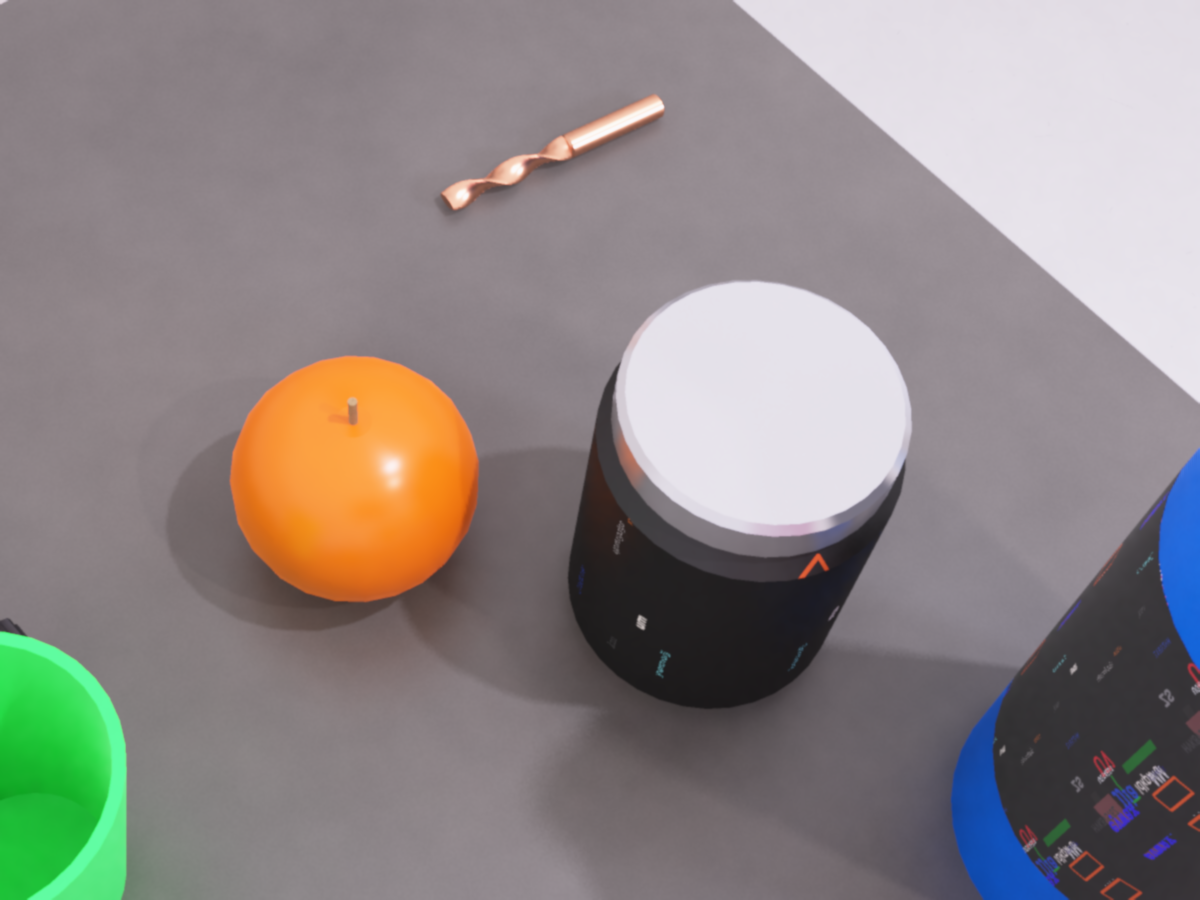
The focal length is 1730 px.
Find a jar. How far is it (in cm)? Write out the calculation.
Location: (734, 490)
Edge pixels: (595, 426), (866, 561)
Span in the image = sqrt((866 - 595)^2 + (561 - 426)^2) = 303 px
True span ≈ 7.5 cm
Distance = focal length * true span / span in the image = 1730 * 7.5 / 303 = 42.8 cm
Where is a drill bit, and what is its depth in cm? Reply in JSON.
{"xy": [558, 150], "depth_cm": 58.2}
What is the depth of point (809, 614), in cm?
44.3
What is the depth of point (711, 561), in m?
0.414
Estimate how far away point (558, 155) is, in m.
0.581
